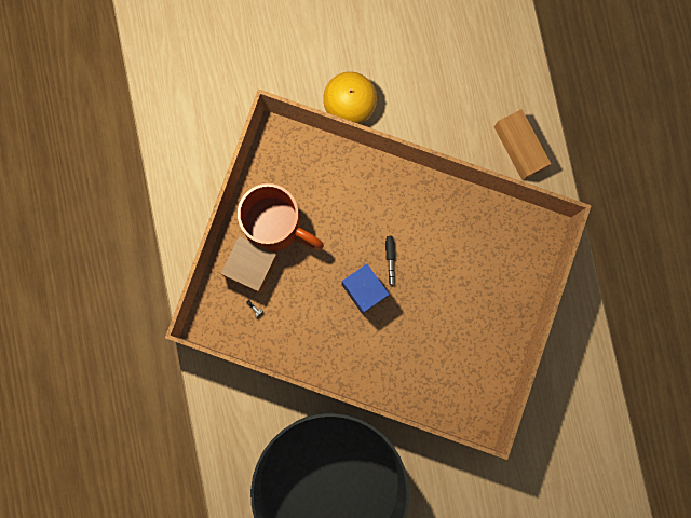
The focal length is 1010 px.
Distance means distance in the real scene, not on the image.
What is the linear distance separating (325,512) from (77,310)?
3.387 feet

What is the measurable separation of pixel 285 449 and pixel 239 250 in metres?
0.238

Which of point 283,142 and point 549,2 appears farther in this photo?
point 549,2

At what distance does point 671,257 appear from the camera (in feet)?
6.798

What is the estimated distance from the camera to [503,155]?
1219 millimetres

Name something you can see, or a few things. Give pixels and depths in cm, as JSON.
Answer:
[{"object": "mug", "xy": [272, 219], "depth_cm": 119.9}, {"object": "block", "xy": [364, 288], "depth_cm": 114.2}]

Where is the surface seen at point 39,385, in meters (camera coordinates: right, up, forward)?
(-0.613, -0.254, 2.020)

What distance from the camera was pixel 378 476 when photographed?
117.1 cm

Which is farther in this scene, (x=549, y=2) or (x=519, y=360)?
(x=549, y=2)

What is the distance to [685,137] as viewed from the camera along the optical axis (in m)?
2.100

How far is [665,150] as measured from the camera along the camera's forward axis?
2.096 meters

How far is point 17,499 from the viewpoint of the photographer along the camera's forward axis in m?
1.995

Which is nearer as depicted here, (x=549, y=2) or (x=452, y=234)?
(x=452, y=234)

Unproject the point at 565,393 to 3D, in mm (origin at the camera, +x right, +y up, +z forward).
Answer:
(259, -159, 1190)

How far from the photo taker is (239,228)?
1.201 metres

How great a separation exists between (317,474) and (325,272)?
23.6 cm

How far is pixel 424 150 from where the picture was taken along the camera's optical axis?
114.2 cm

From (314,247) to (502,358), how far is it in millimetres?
258
